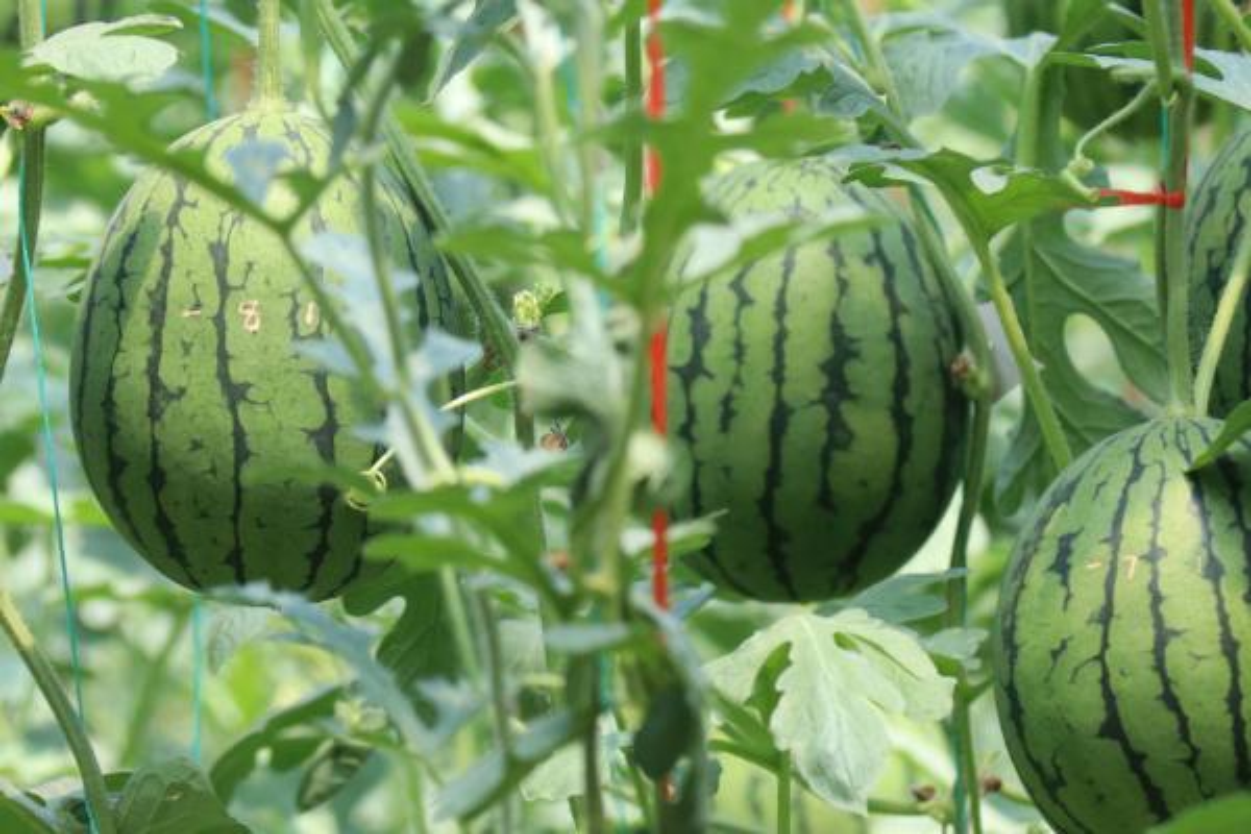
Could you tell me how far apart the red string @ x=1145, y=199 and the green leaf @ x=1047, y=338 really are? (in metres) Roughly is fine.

0.36 metres

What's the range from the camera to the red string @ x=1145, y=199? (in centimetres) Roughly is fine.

161 centimetres

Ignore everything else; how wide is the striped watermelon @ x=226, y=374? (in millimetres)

161 millimetres

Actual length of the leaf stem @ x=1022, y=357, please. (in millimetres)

124 millimetres

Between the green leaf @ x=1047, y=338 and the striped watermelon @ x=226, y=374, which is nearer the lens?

The striped watermelon

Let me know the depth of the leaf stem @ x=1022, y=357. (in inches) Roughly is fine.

67 inches

